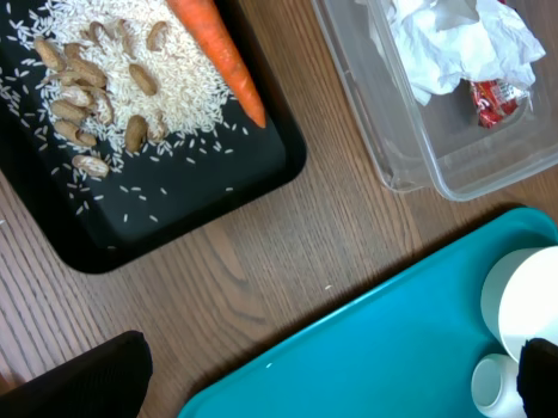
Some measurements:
In the camera image, which one lacks the other on its right side: the white cup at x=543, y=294 or the carrot? -> the white cup
If the gripper pulled the white cup sideways toward itself, which way would the white cup slide, right or left, from the camera's view? -> left
